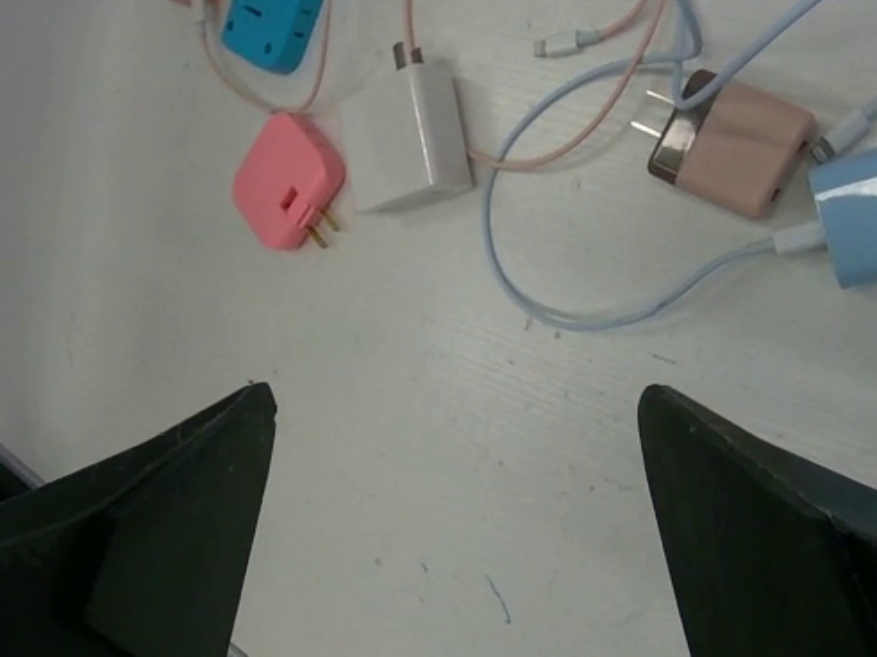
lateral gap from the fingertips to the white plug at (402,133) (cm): left: 2.6
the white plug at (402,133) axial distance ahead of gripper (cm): 18.1
